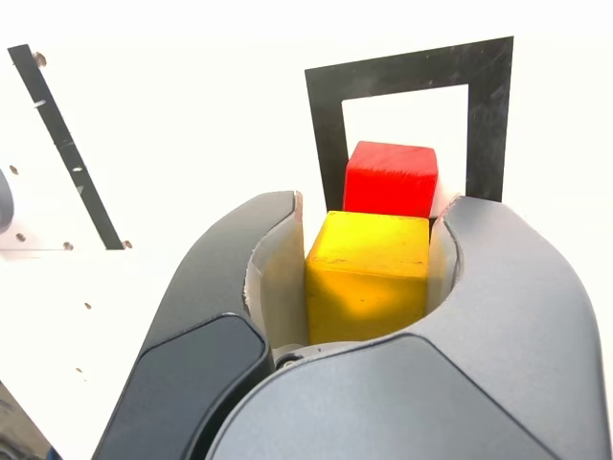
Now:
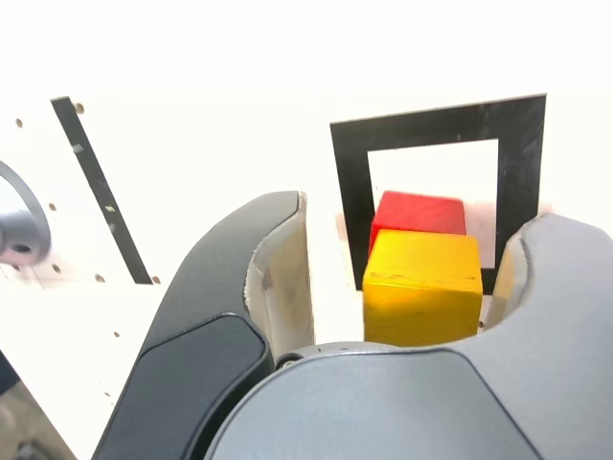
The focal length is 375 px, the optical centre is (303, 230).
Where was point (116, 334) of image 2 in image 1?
[87, 306]
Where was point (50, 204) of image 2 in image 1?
[11, 167]
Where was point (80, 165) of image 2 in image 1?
[44, 122]
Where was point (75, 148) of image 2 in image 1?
[37, 103]
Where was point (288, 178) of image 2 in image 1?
[263, 130]
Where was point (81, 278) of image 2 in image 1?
[49, 247]
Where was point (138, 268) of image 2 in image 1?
[108, 232]
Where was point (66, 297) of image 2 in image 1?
[32, 269]
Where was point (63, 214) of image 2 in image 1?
[26, 177]
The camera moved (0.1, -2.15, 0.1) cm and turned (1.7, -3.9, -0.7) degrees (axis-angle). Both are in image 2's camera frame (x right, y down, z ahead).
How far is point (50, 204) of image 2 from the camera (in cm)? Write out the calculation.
Same point in image 1: (11, 167)
Lens distortion: small
Without the rotation = (11, 167) rotated by (-1.7, 3.9, 0.7) degrees = (52, 178)
Parallax in y = 178 − 204 = -26 px
Pixels from centre = 178 − 230 = -52 px
Depth = (focal length × move down − pixels from centre × move ahead) ÷ parallax = (375 × (-2.15) − (-52) × 0.1) ÷ (-26) = (-806.25 − (-5.2)) ÷ (-26) = -801.05 ÷ (-26) = 30.8 cm
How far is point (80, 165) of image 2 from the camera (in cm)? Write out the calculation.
Same point in image 1: (44, 122)
Lens distortion: small
Without the rotation = (44, 122) rotated by (-1.7, 3.9, 0.7) degrees = (83, 135)
Parallax in y = 135 − 165 = -30 px
Pixels from centre = 135 − 230 = -95 px
Depth = (focal length × move down − pixels from centre × move ahead) ÷ parallax = (375 × (-2.15) − (-95) × 0.1) ÷ (-30) = (-806.25 − (-9.5)) ÷ (-30) = -796.75 ÷ (-30) = 26.6 cm
